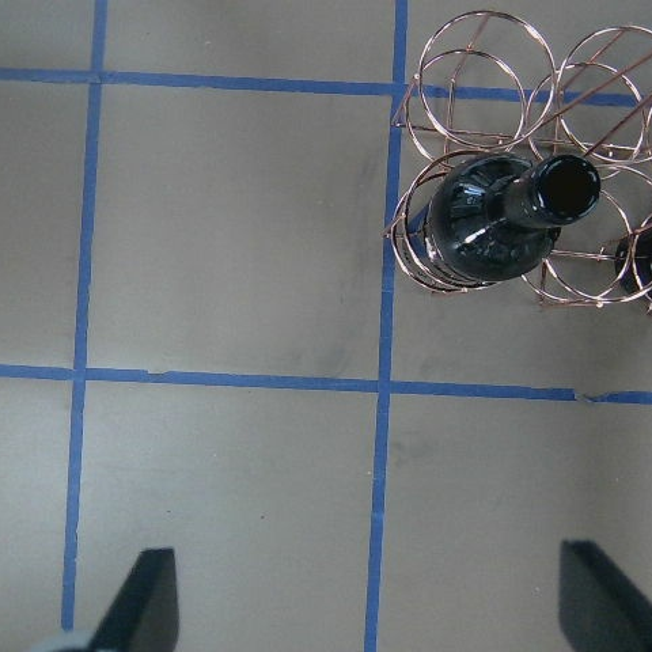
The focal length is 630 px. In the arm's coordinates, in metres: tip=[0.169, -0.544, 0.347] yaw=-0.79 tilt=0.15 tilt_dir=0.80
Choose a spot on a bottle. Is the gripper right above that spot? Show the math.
Bottle: pixel (499, 211)
Where the gripper would land: (335, 422)
Offset right in the picture ≈ 0.077 m
Offset up in the picture ≈ 0.121 m
Picture right, in the arm's axes = (cos(yaw), sin(yaw)) = (cos(-0.79), sin(-0.79)) = (0.704, -0.710)
Picture up, in the arm's axes = (-sin(yaw), cos(yaw)) = (0.710, 0.704)
Move = offset right · picture right + offset up · picture up = 0.077 · (0.704, -0.710) + 0.121 · (0.710, 0.704) = (0.140, 0.031) m
New position = tip + move = (0.169, -0.544) + (0.140, 0.031) = (0.309, -0.513) m
Length of the move = √(0.140² + 0.031²) = 0.143 m
Lined up (within 0.02 m)? 0.143 ≥ 0.02, so no
